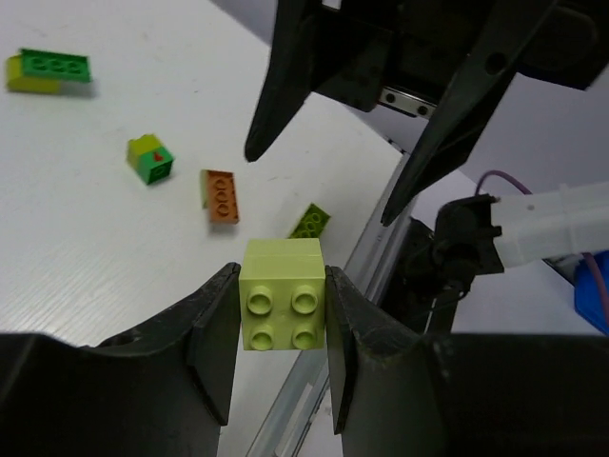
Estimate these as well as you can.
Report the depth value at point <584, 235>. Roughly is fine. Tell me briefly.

I'd say 344 millimetres.

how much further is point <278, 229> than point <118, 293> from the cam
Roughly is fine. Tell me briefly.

Around 114 millimetres, I think.

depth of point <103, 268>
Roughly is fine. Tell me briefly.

Approximately 353 millimetres.

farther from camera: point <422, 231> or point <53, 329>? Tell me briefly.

That would be point <422, 231>.

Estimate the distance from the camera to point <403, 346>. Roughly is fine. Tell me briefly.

I'd estimate 69 millimetres.

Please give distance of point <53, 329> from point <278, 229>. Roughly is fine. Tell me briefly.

Looks like 251 millimetres.

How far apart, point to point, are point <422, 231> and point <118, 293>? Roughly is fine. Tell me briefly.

The distance is about 417 millimetres.

